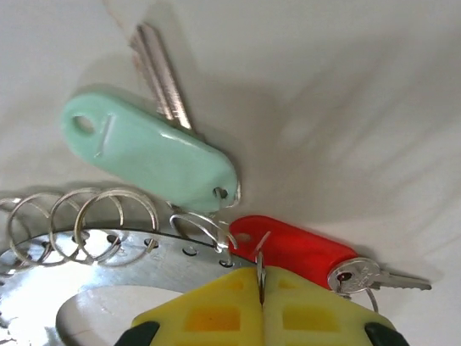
Relative to where the gripper currently aims, the red tag lies 1.0 centimeters to the right and 0.1 centimeters up.
